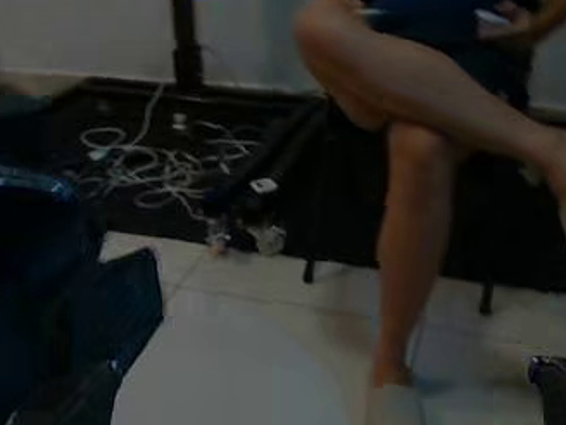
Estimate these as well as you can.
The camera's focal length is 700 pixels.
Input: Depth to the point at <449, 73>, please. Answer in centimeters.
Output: 101.9 cm.
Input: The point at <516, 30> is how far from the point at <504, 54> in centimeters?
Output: 4.5 cm.
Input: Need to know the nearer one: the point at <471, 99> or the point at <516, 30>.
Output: The point at <471, 99>.
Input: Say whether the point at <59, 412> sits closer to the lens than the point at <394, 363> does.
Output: Yep.
